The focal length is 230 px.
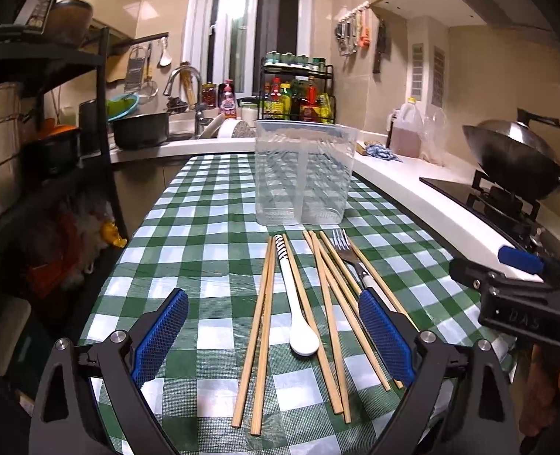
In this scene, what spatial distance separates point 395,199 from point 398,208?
25 mm

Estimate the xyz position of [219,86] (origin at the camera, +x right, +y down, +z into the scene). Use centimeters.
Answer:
(-34.7, -81.4, 110.1)

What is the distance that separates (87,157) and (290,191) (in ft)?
2.85

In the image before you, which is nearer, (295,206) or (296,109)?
(295,206)

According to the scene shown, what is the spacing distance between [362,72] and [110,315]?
116.0 cm

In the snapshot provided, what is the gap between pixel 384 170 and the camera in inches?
20.05

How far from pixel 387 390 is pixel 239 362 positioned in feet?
0.40

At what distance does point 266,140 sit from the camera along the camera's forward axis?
288 millimetres

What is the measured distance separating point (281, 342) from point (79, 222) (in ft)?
2.81

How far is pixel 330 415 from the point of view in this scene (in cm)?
11.6

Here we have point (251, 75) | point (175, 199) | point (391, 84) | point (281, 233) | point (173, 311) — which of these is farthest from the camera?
point (251, 75)

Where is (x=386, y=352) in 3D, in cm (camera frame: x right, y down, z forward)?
(4.5, 5.2, 7.7)

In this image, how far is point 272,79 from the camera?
1043mm

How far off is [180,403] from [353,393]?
0.13m

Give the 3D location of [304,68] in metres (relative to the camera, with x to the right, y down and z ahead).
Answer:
(0.137, -0.852, 1.002)

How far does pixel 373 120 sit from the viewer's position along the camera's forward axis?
0.88 meters

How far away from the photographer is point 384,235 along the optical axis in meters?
0.34

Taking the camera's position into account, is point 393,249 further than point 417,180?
No

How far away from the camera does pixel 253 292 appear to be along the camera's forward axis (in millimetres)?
225

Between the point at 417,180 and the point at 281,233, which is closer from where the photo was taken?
the point at 281,233

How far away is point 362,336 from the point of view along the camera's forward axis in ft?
0.58

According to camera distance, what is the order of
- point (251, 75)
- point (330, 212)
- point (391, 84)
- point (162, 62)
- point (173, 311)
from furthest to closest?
point (251, 75) → point (162, 62) → point (391, 84) → point (330, 212) → point (173, 311)

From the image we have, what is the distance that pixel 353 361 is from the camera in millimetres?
156
